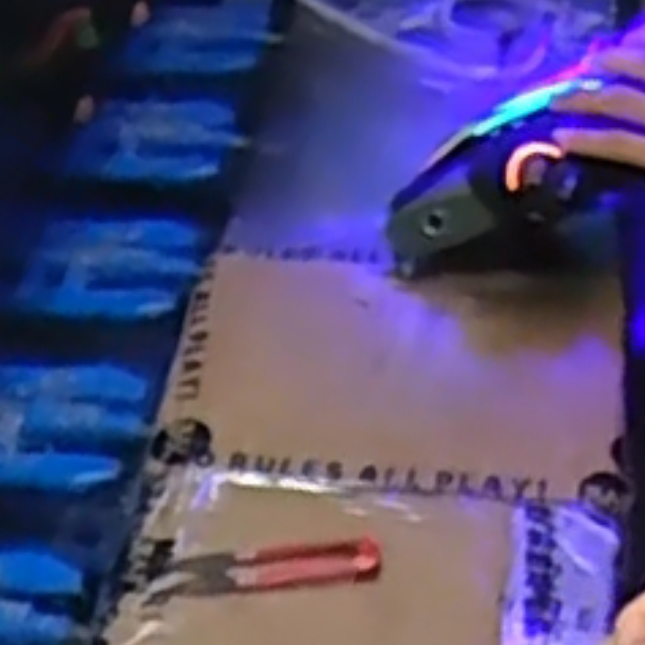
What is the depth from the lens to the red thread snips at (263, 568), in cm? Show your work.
Edges: (149, 580), (382, 559)
Real size parallel to the image plane ≈ 11.2 cm
Size in pixels = √((382 − 149)² + (580 − 559)²) = 234 px
Focal length ≈ 1580 px
Distance from the camera = focal length × real size / size in pixels = 1580 × 11.2 / 234 = 75.6 cm
